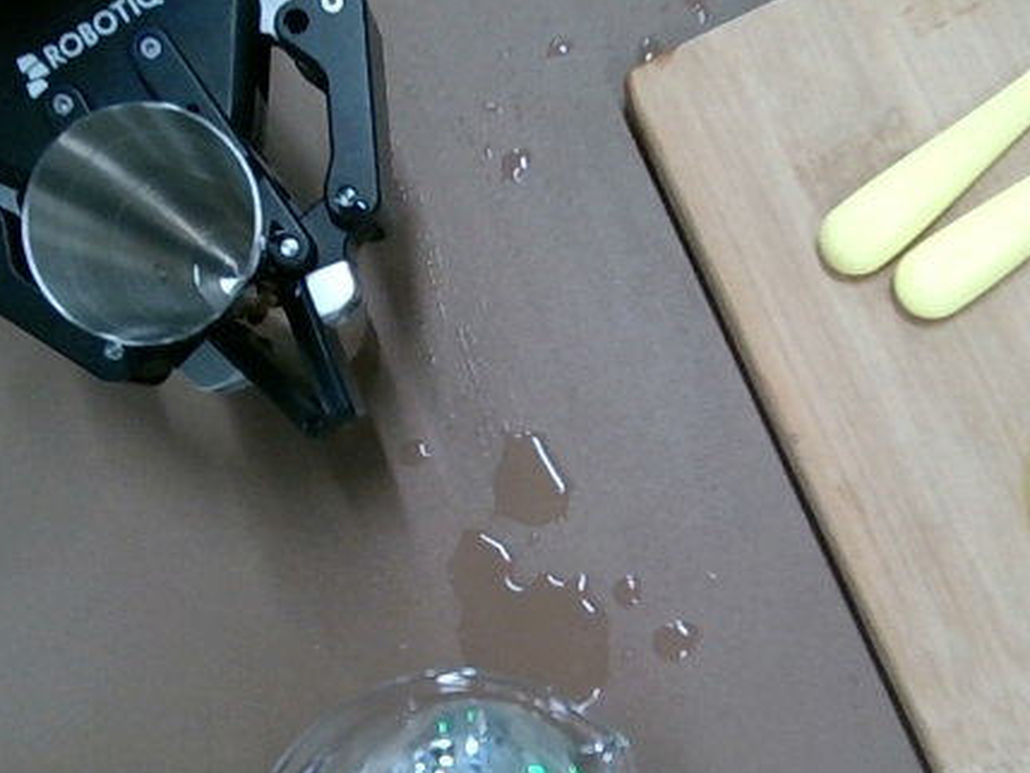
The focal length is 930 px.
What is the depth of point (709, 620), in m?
0.29
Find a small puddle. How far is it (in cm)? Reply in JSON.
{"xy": [531, 603], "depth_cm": 29.9}
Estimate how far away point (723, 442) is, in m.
0.29
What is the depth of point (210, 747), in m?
0.31
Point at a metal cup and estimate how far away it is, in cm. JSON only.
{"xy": [142, 212], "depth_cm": 19.0}
